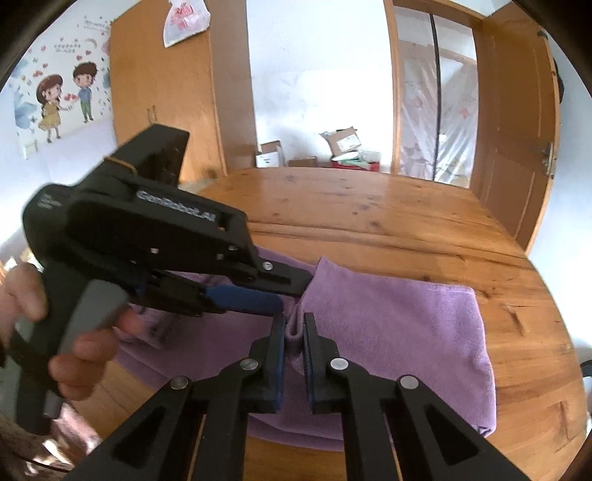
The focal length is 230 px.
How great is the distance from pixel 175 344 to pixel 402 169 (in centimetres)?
195.8

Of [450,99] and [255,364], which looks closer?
[255,364]

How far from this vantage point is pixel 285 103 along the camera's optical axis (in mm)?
1309

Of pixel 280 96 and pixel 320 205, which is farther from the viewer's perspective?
pixel 280 96

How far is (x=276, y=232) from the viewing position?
1.087 feet

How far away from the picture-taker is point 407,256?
10.39 inches

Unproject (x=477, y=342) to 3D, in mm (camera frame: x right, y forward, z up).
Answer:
(144, 127, -65)

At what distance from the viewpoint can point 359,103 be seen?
3.957 ft

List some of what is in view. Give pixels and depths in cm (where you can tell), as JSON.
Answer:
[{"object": "table", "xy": [370, 215], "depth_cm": 35.8}, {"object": "wooden door", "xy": [518, 148]}, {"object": "wardrobe", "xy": [163, 93], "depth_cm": 83.7}]

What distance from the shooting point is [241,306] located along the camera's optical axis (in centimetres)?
13.9

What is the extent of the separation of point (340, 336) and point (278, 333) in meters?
0.058

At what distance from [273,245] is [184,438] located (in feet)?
0.884

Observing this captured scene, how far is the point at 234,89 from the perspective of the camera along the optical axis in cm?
102.5

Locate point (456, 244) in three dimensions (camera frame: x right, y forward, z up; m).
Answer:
(0.240, 0.276, 0.021)

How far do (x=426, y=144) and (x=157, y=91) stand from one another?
1950 millimetres

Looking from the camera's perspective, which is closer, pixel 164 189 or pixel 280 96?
pixel 164 189

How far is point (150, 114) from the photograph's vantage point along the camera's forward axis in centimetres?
92.0

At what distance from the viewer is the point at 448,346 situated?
0.134 m
